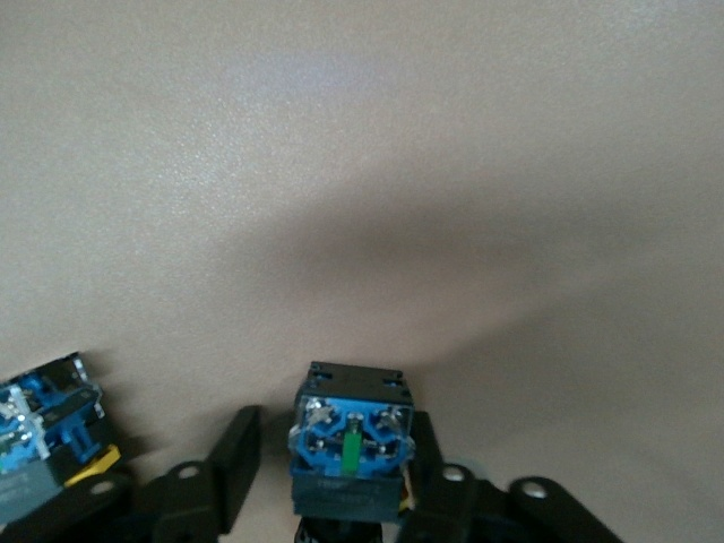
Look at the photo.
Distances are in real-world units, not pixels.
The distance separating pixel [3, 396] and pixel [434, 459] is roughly 5.1 inches.
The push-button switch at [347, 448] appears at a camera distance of 4.9 inches.
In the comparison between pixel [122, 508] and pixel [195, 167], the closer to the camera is pixel [122, 508].
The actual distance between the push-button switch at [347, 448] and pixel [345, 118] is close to 4.0 inches.
